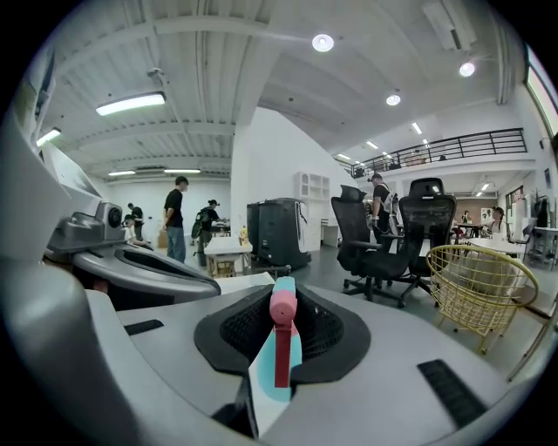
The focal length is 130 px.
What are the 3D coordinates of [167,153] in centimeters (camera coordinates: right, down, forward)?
(-320.1, -188.8, 269.2)

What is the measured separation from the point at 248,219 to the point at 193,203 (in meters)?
3.112

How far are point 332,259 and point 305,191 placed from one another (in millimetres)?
1623

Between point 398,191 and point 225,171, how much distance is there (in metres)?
6.254

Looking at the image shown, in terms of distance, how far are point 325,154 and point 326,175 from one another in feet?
2.132

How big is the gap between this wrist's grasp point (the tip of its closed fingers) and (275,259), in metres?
1.648

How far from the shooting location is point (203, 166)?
3.552m

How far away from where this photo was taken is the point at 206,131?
74.50 inches

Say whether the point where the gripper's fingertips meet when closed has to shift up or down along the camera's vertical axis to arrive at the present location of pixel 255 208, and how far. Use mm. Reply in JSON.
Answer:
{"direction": "up", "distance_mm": 265}

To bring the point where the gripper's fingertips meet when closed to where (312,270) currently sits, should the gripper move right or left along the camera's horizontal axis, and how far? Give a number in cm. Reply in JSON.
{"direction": "right", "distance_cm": 42.7}

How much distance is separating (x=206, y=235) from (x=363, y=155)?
27.625 ft

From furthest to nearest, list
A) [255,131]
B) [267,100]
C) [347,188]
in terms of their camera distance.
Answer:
[267,100] > [255,131] > [347,188]

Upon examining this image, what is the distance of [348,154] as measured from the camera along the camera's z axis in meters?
6.860

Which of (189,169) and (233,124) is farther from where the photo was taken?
(189,169)

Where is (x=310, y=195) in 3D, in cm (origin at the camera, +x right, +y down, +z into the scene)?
(65.0, -63.4, 308.5)

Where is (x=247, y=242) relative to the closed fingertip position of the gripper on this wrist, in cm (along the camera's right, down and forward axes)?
(-37.5, 16.4, 122.9)

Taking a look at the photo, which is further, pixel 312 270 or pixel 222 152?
pixel 222 152

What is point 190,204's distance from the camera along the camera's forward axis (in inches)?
155.80

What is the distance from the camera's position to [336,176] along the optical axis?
11.789ft

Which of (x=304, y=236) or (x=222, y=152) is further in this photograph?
(x=222, y=152)

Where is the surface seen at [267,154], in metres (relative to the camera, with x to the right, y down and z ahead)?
(-0.352, -1.438, 2.614)

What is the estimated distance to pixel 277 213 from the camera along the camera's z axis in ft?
5.540

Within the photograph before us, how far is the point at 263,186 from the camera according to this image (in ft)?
8.562

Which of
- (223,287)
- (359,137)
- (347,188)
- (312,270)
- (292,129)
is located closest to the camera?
(223,287)

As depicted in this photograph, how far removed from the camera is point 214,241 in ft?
4.819

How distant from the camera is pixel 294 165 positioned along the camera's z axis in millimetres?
2948

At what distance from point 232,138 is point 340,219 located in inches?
112.93
